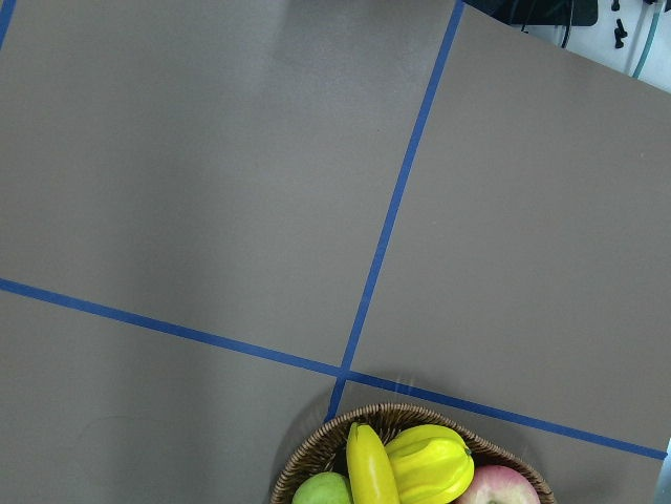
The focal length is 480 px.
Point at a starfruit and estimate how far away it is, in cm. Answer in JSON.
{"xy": [432, 466], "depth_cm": 43.6}
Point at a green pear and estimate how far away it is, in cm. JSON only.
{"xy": [325, 487], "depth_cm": 44.4}
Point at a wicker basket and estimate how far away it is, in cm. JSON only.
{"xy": [320, 454], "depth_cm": 47.8}
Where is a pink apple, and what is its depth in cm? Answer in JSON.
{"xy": [497, 483], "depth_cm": 46.0}
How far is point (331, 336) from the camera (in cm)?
49.4
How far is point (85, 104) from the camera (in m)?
0.45
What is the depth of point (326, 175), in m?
0.49
